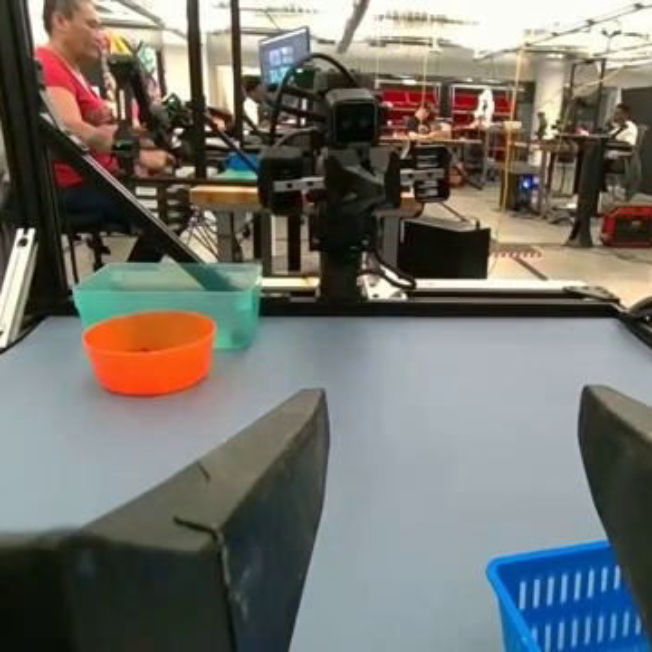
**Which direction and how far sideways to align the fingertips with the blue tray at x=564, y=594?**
right: 2.7 inches

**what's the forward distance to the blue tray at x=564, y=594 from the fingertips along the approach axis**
4.5 inches

